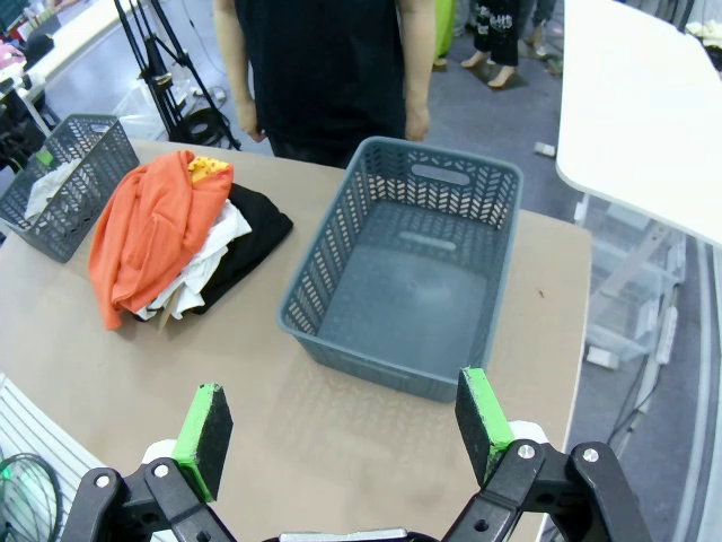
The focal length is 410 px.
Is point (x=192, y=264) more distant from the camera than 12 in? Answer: Yep.
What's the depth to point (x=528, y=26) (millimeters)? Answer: 2286 mm.
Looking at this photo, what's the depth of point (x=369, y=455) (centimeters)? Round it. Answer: 47 cm.
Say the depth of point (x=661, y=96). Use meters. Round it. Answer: 0.78 m.
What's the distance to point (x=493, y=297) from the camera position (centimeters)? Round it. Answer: 45 cm.
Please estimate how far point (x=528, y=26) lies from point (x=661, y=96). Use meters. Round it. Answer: 2.00 m.
